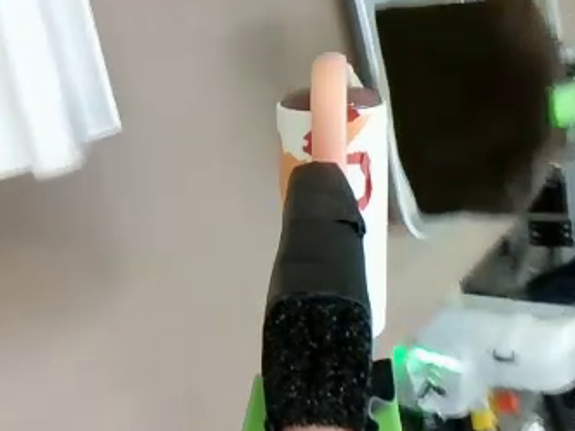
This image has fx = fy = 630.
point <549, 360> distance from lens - 84.7 centimetres
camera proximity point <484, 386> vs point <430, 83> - point <430, 83>
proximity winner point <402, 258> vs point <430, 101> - point <430, 101>
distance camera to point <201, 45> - 46.0 centimetres
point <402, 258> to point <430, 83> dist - 29.6 centimetres
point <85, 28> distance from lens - 31.5 centimetres
